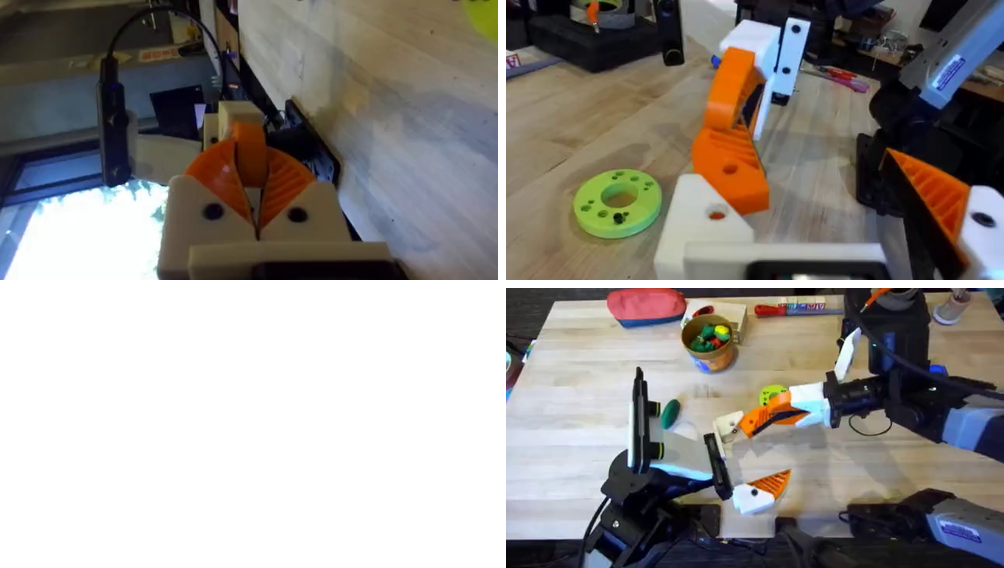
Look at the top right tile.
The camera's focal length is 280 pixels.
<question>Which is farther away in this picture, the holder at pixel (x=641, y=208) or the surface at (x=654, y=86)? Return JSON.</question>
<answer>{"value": "surface at (x=654, y=86)"}</answer>
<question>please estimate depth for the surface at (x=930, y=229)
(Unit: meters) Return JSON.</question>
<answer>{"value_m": 0.113}</answer>
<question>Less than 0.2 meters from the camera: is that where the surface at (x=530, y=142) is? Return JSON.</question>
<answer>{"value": false}</answer>
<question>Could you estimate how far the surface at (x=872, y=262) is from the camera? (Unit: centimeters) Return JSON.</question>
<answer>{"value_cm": 7.5}</answer>
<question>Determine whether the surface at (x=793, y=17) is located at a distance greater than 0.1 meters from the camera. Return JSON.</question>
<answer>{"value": true}</answer>
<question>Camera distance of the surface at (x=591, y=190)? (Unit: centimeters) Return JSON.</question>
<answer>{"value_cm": 31.5}</answer>
